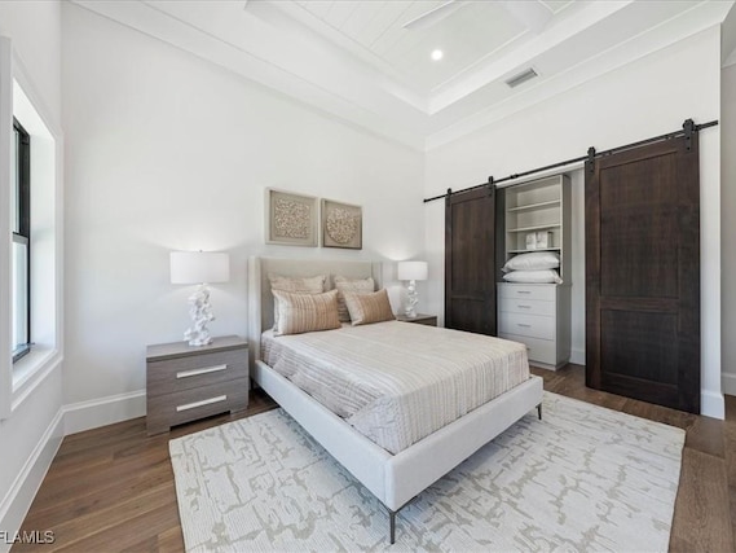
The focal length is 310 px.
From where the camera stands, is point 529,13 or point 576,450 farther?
point 529,13

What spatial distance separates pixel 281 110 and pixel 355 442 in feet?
10.5

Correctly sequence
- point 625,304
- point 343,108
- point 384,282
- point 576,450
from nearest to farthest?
point 576,450, point 625,304, point 343,108, point 384,282

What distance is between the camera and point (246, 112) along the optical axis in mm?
3048

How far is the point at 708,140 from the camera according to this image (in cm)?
231

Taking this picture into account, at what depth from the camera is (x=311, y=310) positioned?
2.78m

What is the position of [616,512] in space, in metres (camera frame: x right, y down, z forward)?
(1.17, 1.11, 1.41)

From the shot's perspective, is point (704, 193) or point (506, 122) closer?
point (704, 193)

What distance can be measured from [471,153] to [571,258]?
186cm

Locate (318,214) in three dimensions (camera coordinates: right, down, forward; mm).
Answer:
(-550, -710, 3547)

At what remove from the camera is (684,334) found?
7.84ft

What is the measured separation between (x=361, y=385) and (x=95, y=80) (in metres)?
2.92

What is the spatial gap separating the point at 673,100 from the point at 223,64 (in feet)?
12.9

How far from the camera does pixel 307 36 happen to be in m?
2.79

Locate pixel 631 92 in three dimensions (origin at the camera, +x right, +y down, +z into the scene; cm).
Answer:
(241, -168, 273)

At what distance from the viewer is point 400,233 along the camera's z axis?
4.45 meters

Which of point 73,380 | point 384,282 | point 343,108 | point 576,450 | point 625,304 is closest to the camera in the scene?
point 576,450

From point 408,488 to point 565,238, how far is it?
136 inches

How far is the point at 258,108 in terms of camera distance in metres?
3.12

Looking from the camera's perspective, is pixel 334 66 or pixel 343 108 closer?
pixel 334 66

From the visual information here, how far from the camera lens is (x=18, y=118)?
183cm

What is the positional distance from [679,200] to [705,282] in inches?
27.1

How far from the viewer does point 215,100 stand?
2880mm
